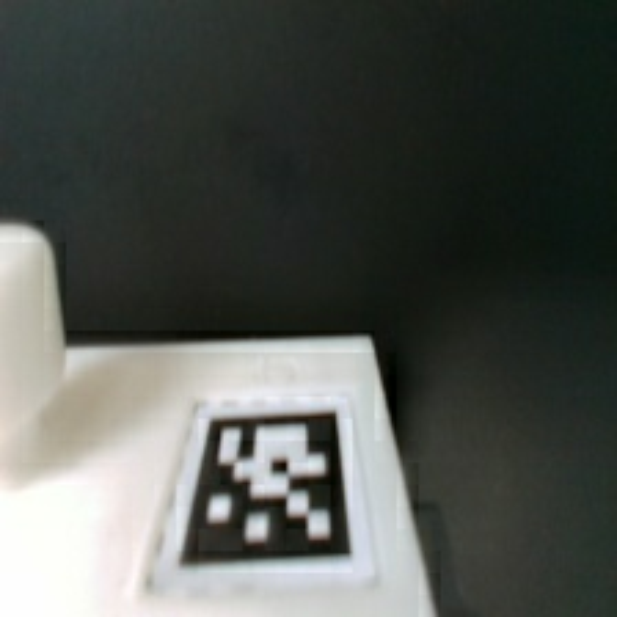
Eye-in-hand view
what is distance between the spot at (546,285) and the spot at (428,194)
I need it in m. 0.027 m
distance camera the spot at (207,161)
I need it in m. 0.087 m
Work out how far the spot at (428,194) is from the camera's viewpoint. I need it in m. 0.086 m
If I'm looking through this camera, how far away is the spot at (546,285) (m)? 0.089 m
Say the depth of the spot at (521,447). I need it in m. 0.096 m
Please tell me the depth of the spot at (133,290) as seen from the camera. I need it in m. 0.092 m
